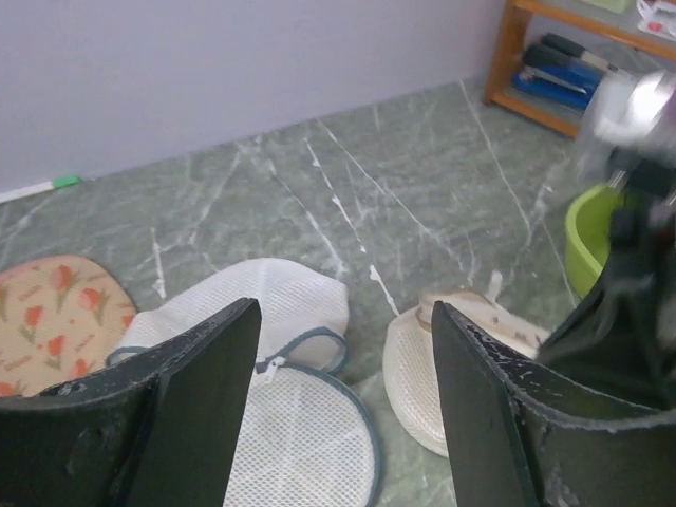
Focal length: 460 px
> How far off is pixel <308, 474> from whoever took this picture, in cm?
Somewhere near 38.2 cm.
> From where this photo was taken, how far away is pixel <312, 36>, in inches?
I'd say 23.0 in.
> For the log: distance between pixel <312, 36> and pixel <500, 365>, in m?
0.582 m
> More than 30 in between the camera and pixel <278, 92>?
No.
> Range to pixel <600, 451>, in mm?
Depth: 46 mm.
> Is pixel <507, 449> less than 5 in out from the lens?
Yes.
